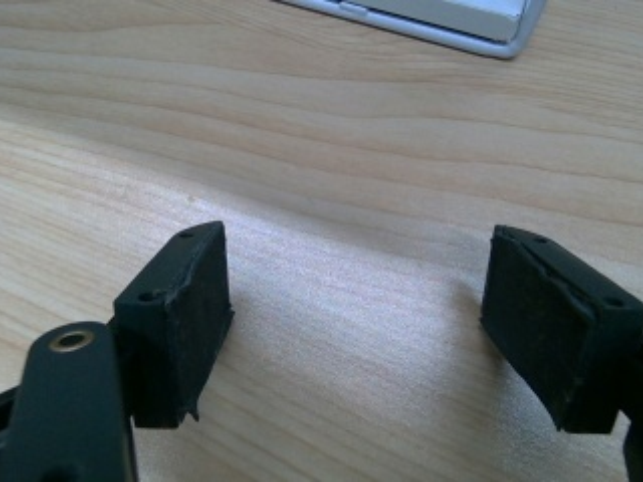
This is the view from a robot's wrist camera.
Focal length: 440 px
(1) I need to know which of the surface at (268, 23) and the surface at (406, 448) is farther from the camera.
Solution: the surface at (268, 23)
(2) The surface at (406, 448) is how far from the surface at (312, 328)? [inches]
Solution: approximately 1.3 inches
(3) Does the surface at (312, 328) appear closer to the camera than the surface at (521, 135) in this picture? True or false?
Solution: true
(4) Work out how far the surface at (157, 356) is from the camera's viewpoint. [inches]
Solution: approximately 2.5 inches
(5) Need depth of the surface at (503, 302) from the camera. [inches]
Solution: approximately 3.5 inches
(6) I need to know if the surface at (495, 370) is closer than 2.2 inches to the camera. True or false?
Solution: false
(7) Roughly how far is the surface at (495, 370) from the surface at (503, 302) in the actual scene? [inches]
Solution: approximately 0.9 inches
